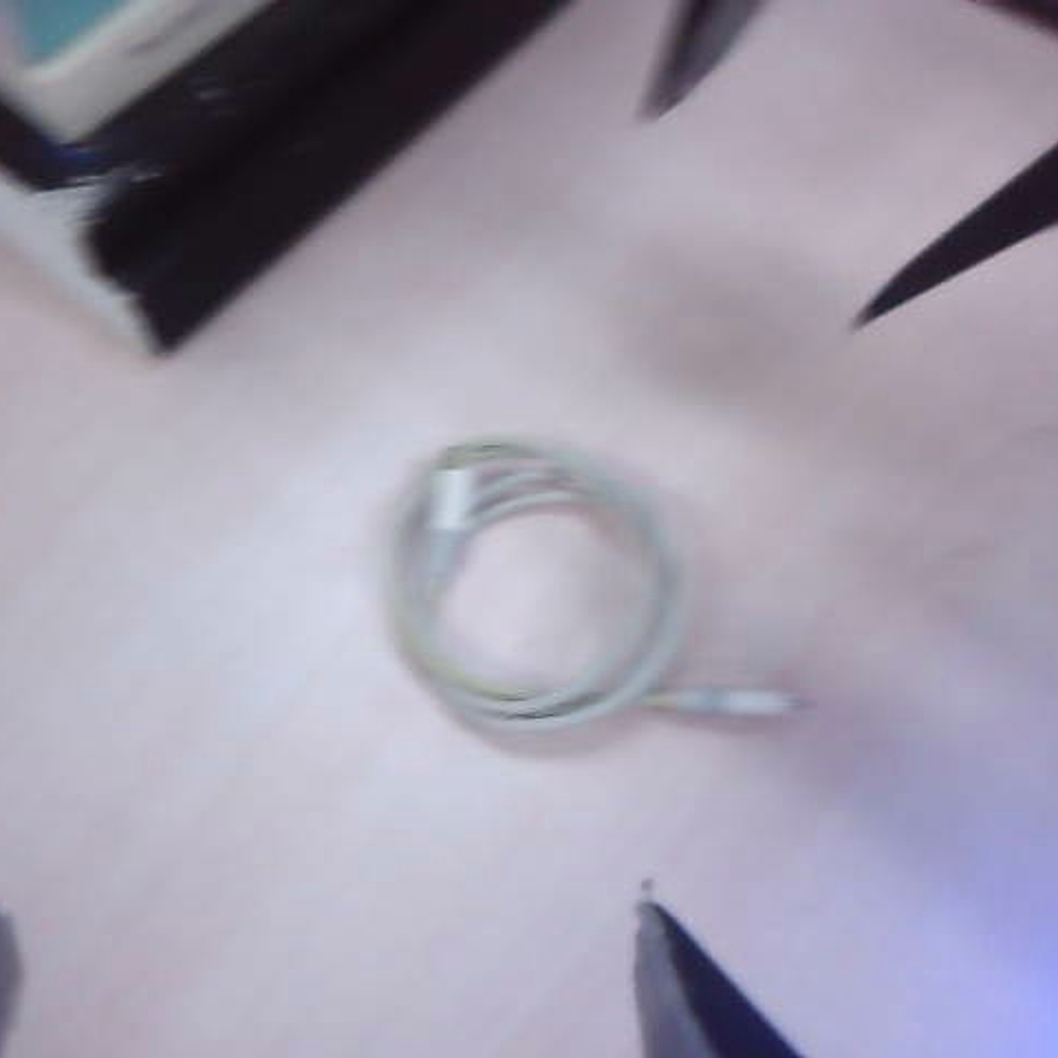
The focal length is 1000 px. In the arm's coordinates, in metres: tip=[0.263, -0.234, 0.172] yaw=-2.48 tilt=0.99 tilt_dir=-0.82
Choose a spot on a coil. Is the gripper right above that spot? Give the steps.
Coil: at (538, 583)
Going straight down, the gripper lands at: (444, 1003)
Offset right in the picture ≈ 0.024 m
Offset up in the picture ≈ 0.101 m
Picture right, in the arm's axes = (cos(yaw), sin(yaw)) = (cos(-2.48), sin(-2.48)) = (-0.789, -0.614)
Picture up, in the arm's axes = (-sin(yaw), cos(yaw)) = (0.614, -0.789)
Move = offset right × picture right + offset up × picture up = 0.024 × (-0.789, -0.614) + 0.101 × (0.614, -0.789) = (0.043, -0.094) m
Target = tip + move = (0.263, -0.234) + (0.043, -0.094) = (0.306, -0.328) m
Length of the move = √(0.043² + (-0.094)²) = 0.103 m
Lined up (within 0.02 m)? 0.103 ≥ 0.02, so no
